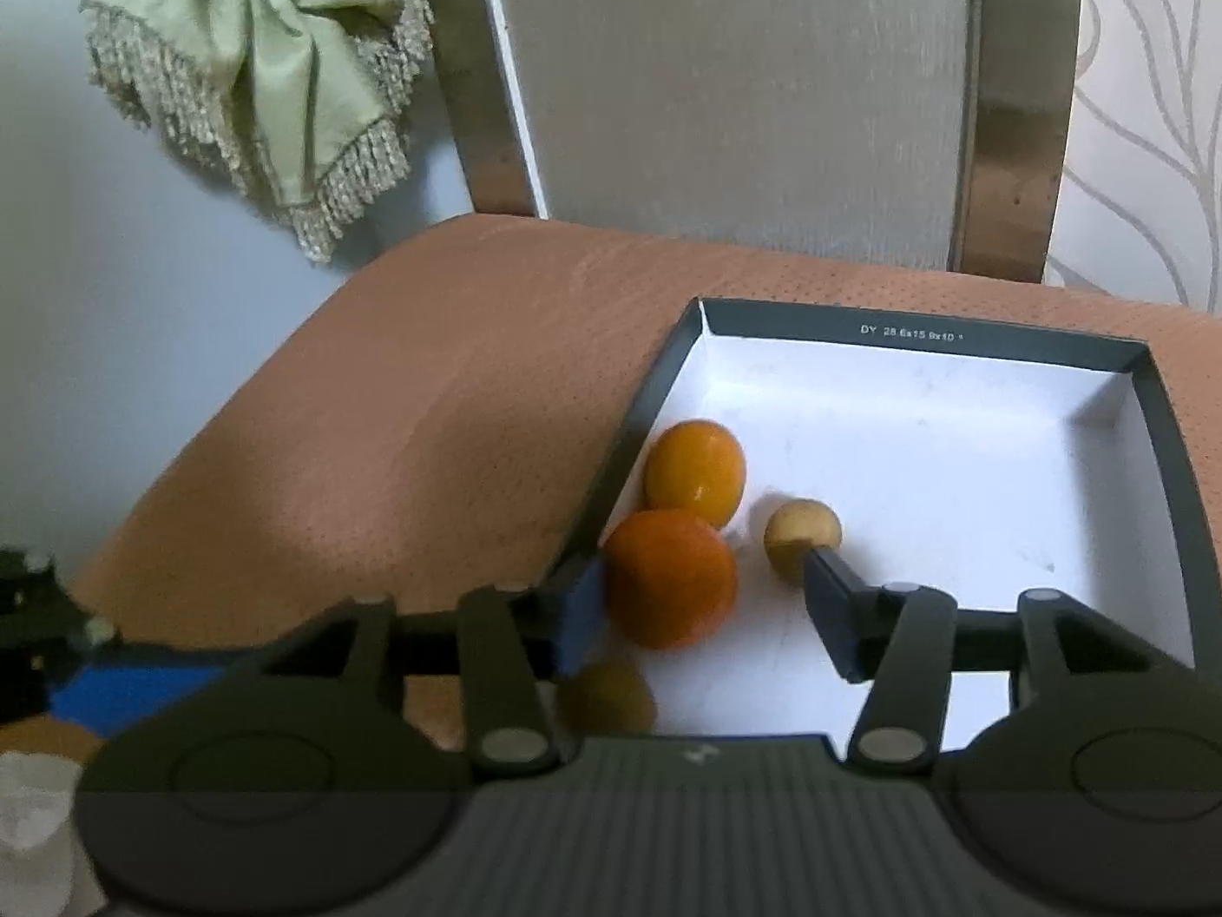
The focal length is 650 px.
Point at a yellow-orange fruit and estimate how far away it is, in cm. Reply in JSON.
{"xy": [695, 474], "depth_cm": 19.2}
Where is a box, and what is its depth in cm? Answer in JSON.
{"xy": [912, 335], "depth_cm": 22.2}
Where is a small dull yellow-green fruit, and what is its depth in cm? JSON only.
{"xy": [608, 698], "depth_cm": 14.9}
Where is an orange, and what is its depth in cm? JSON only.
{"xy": [671, 590], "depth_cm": 15.5}
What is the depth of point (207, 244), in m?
0.390
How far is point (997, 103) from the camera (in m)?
0.287
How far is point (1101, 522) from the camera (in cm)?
18.7
